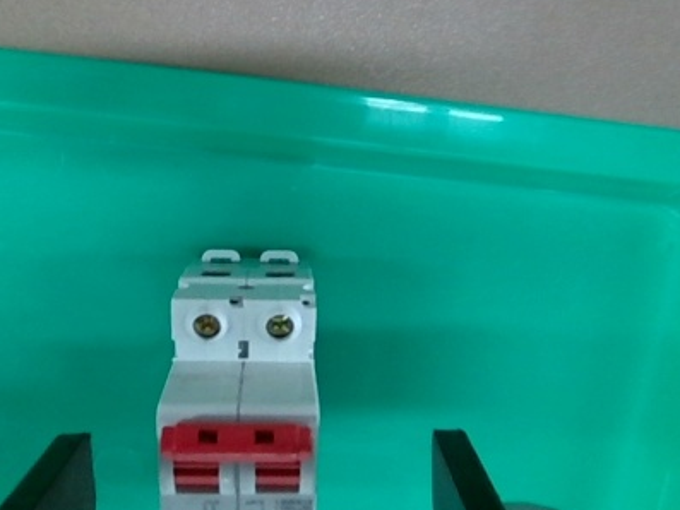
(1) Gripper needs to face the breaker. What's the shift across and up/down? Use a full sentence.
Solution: In the plane normal to the approach direction, the tool must move to align with the breaker by 0.004 metres left and 0.019 metres up.
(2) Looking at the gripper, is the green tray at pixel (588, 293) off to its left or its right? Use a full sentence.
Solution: Relative to my fingers, the green tray is on my right.
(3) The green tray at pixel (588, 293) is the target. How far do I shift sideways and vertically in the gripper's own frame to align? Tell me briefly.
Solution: Go 0.099 metres right and 0.029 metres up.
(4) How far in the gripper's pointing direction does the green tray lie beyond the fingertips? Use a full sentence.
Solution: To be level with the green tray, the gripper must still advance 0.045 metres.
